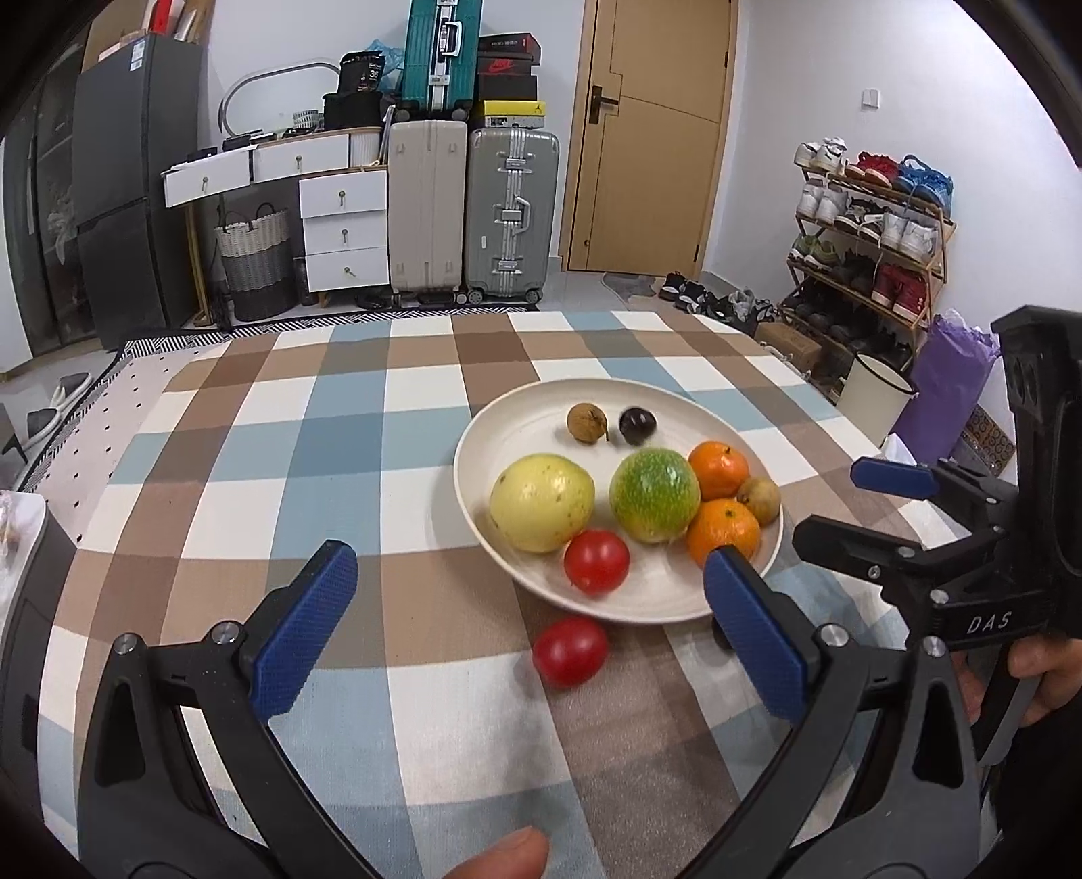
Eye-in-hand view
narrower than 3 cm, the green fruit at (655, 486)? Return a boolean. false
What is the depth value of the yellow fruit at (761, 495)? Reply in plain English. Relative to the camera, the yellow fruit at (761, 495) sits at a depth of 24.1 cm.
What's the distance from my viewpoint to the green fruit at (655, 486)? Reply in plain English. From the lens, the green fruit at (655, 486) is about 22.9 cm away.
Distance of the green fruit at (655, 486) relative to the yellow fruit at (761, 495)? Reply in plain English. distance from the yellow fruit at (761, 495) to the green fruit at (655, 486) is roughly 8.2 cm
